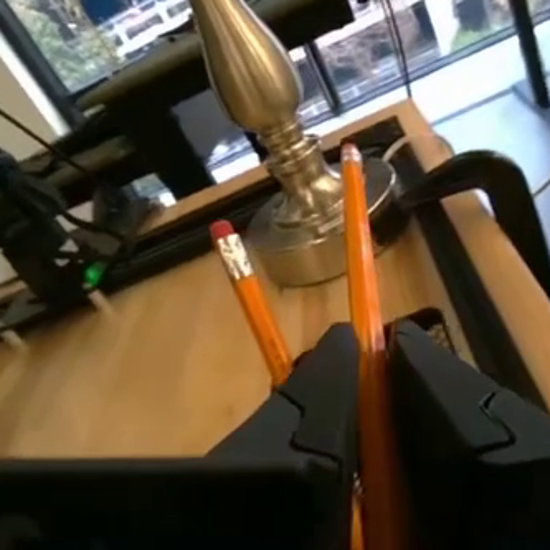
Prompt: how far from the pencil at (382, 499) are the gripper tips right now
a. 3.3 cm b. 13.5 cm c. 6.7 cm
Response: a

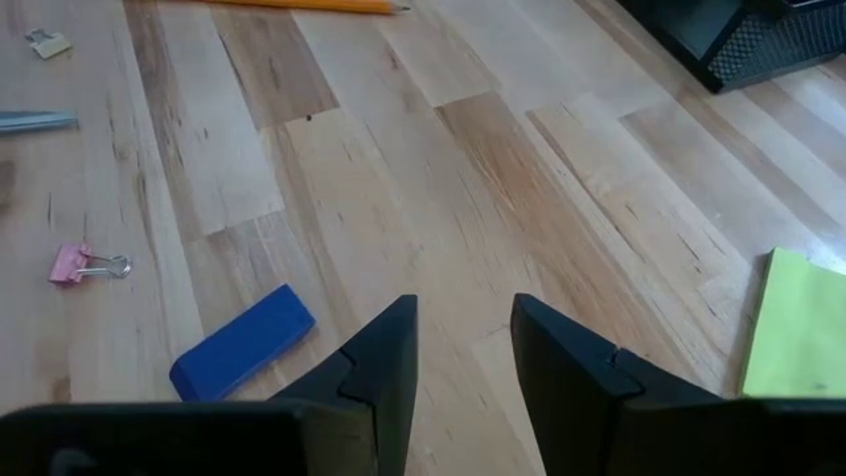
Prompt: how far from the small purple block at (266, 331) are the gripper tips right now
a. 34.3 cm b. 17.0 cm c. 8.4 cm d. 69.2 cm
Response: c

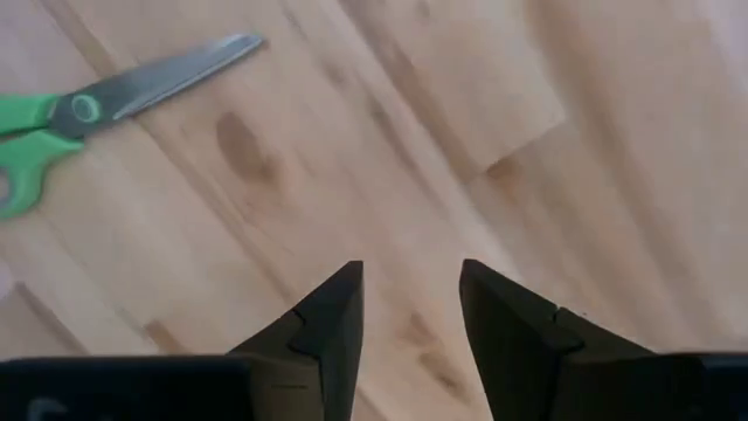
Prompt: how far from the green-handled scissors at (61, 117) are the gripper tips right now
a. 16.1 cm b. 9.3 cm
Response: a

